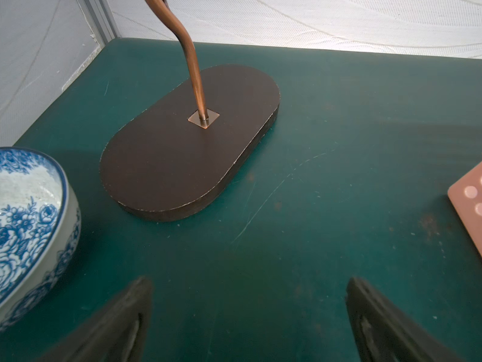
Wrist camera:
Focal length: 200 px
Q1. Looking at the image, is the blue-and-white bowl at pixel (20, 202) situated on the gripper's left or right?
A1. left

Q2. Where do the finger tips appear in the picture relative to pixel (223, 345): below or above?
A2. above

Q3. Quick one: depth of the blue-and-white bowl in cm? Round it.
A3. 15 cm

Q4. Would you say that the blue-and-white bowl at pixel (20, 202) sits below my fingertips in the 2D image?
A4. no

